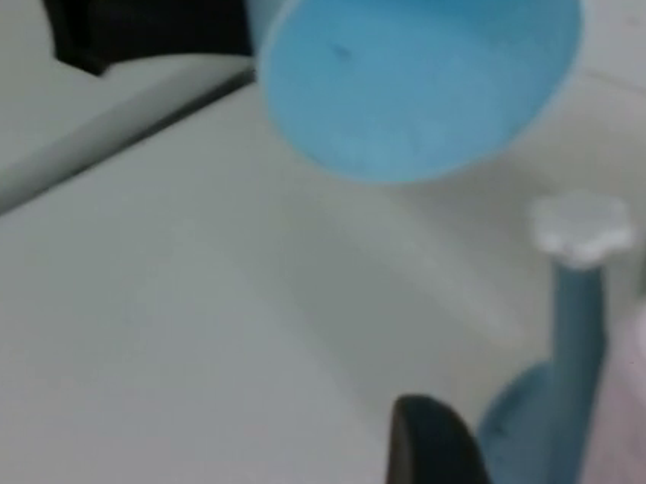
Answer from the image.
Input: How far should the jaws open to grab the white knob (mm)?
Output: 34 millimetres
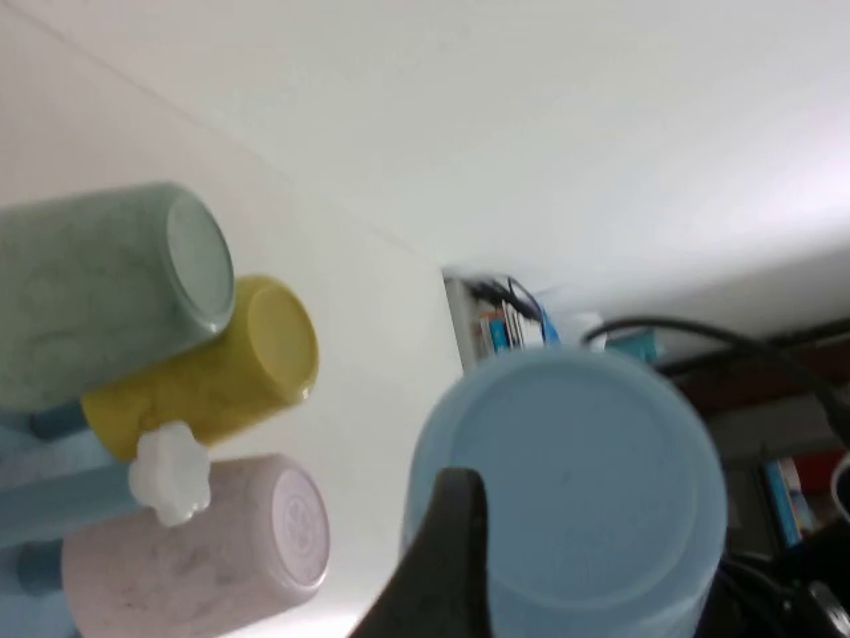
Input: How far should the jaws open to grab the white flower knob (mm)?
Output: 28 millimetres
